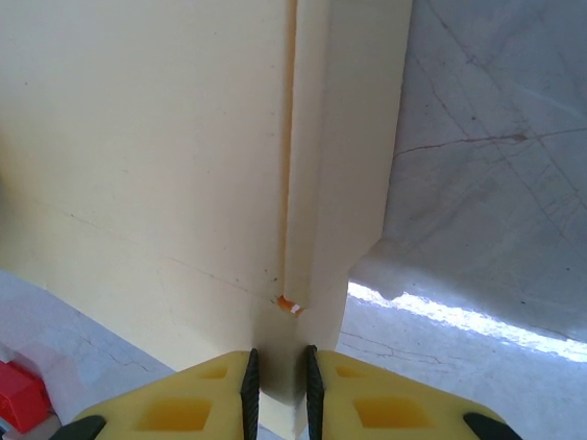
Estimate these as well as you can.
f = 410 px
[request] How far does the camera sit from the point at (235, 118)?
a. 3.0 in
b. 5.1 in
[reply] a.
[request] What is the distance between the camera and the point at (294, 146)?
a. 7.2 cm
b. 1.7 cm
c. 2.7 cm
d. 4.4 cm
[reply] a.
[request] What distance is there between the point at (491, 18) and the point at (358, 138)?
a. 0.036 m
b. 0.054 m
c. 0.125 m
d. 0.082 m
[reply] a.
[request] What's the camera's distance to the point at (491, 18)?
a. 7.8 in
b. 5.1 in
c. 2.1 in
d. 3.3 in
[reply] d.
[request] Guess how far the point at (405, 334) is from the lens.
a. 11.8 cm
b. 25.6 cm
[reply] a.
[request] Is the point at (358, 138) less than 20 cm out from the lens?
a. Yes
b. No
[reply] a.
